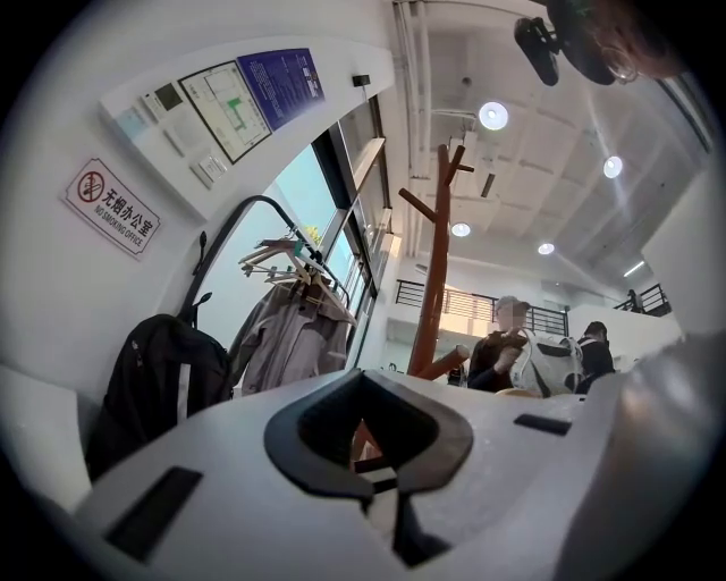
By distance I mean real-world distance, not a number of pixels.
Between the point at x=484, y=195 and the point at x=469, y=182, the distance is 1.6 feet.
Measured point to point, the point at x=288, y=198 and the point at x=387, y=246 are 12.4 feet apart.
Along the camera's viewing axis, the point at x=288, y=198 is 3.5 feet out.
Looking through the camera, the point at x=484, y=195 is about 10.0 feet away.
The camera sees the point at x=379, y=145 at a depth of 7.7 feet.
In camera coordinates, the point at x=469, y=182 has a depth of 10.5 feet.
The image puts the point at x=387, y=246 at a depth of 15.1 feet.
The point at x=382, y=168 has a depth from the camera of 9.9 feet.
